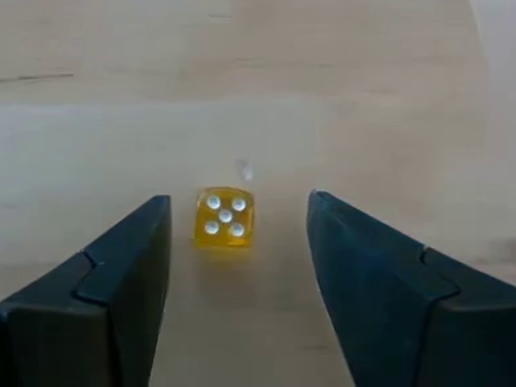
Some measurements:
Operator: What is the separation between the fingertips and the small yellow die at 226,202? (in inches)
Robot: 0.3 inches
